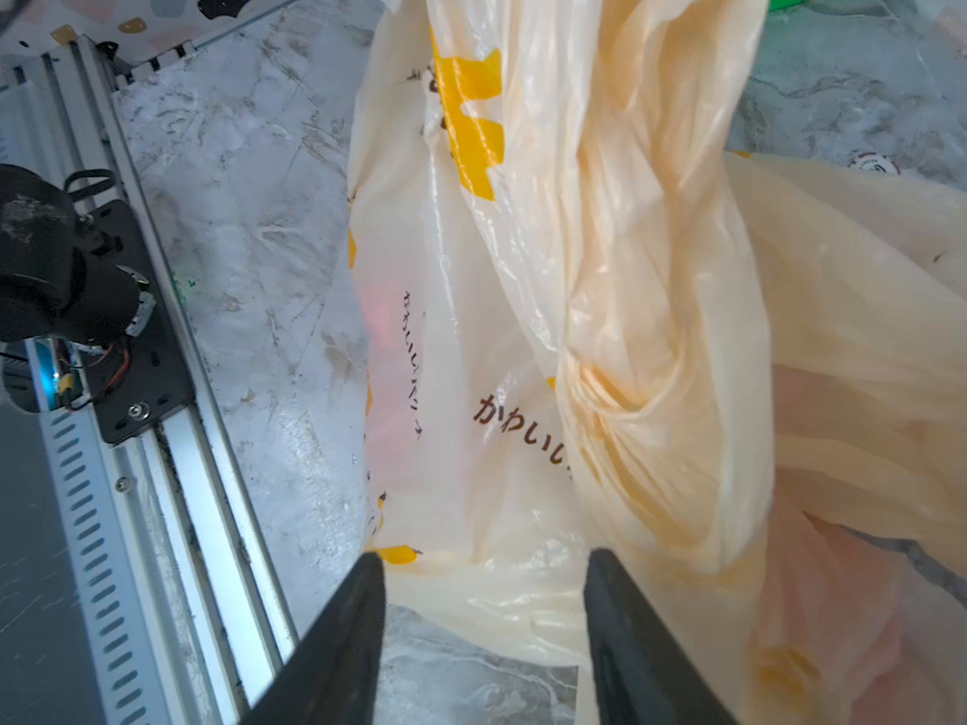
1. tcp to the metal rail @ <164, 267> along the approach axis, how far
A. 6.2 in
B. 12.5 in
B.
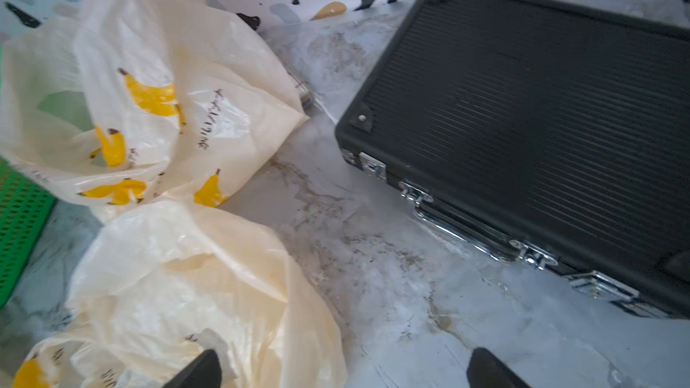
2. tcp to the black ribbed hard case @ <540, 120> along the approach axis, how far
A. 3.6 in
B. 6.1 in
B.
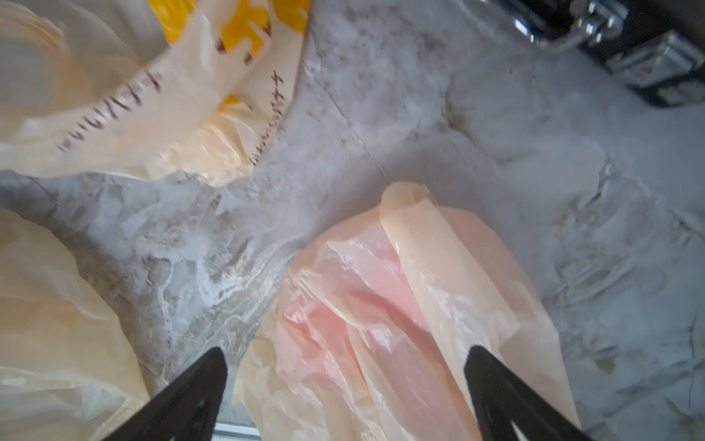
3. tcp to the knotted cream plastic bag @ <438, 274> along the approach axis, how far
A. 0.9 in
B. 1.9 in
B.
